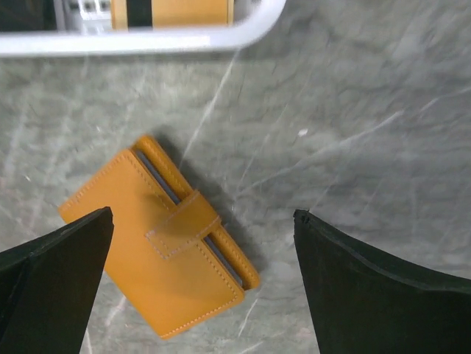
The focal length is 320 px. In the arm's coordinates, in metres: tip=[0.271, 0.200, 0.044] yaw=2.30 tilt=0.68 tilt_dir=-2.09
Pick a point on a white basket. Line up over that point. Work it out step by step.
White basket: pixel (84, 37)
Spot straight below the gripper: (211, 202)
Error right in the picture ≈ -0.048 m
Error up in the picture ≈ 0.079 m
Picture right, in the arm's axes = (cos(yaw), sin(yaw)) = (cos(2.30), sin(2.30)) = (-0.666, 0.746)
Picture up, in the arm's axes = (-sin(yaw), cos(yaw)) = (-0.746, -0.666)
Move = error right * picture right + error up * picture up = -0.048 * (-0.666, 0.746) + 0.079 * (-0.746, -0.666) = (-0.027, -0.088) m
New position = tip + move = (0.271, 0.200) + (-0.027, -0.088) = (0.244, 0.112) m
Length of the move = sqrt((-0.027)^2 + (-0.088)^2) = 0.092 m
Lined up already (within 0.02 m)? 0.092 >= 0.02, so no
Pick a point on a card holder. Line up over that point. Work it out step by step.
Card holder: pixel (168, 273)
Spot straight below the gripper: (211, 202)
Error right in the picture ≈ -0.024 m
Error up in the picture ≈ -0.042 m
Picture right, in the arm's axes = (cos(yaw), sin(yaw)) = (cos(2.30), sin(2.30)) = (-0.666, 0.746)
Picture up, in the arm's axes = (-sin(yaw), cos(yaw)) = (-0.746, -0.666)
Move = error right * picture right + error up * picture up = -0.024 * (-0.666, 0.746) + (-0.042) * (-0.746, -0.666) = (0.047, 0.010) m
New position = tip + move = (0.271, 0.200) + (0.047, 0.010) = (0.318, 0.210) m
Length of the move = sqrt(0.047^2 + 0.010^2) = 0.048 m
Lined up already (within 0.02 m)? 0.048 >= 0.02, so no
